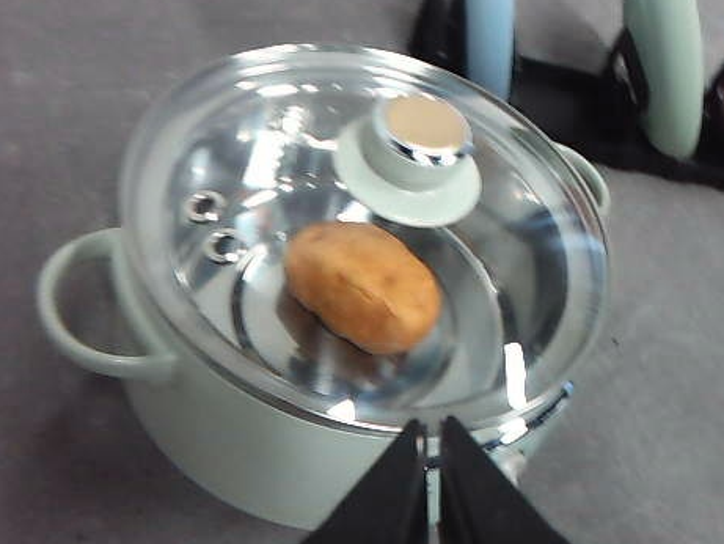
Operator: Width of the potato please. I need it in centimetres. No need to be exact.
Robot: 6
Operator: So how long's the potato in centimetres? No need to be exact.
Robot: 9
